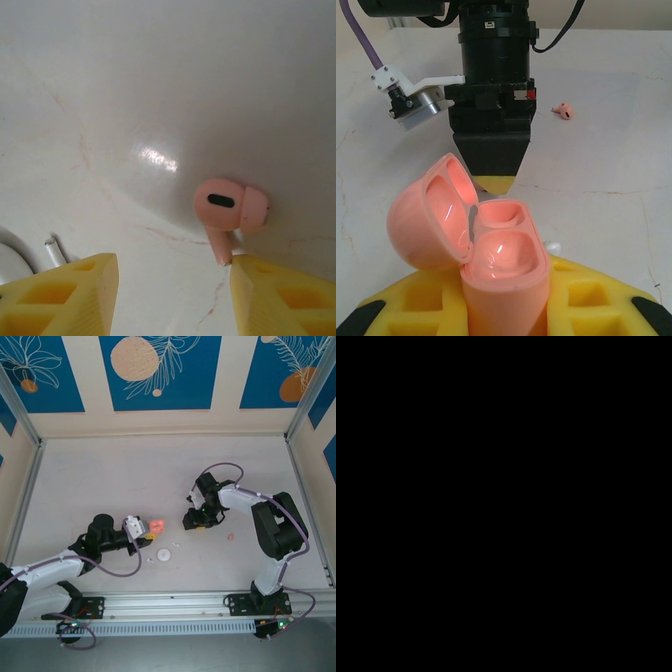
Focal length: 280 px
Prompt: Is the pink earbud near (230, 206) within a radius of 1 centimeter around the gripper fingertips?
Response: no

